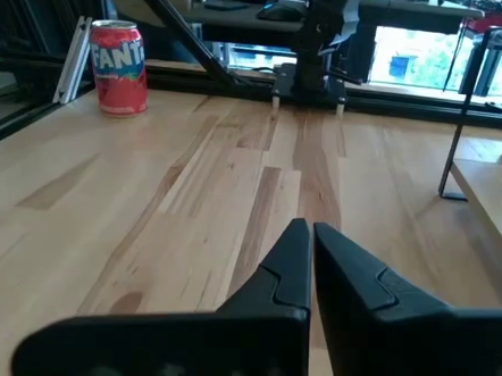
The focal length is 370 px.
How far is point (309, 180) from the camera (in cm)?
42.2
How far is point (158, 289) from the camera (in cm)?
26.8
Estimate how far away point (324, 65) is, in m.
0.601
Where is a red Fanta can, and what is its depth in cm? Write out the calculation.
Position in the image: (116, 42)
Endpoints: (114, 20), (123, 116)
Apparent size = sqrt((123 - 114)^2 + (116 - 20)^2) = 96 px
True size: about 12.5 cm
Depth = focal length * true size / apparent size = 370 * 12.5 / 96 = 48.2 cm
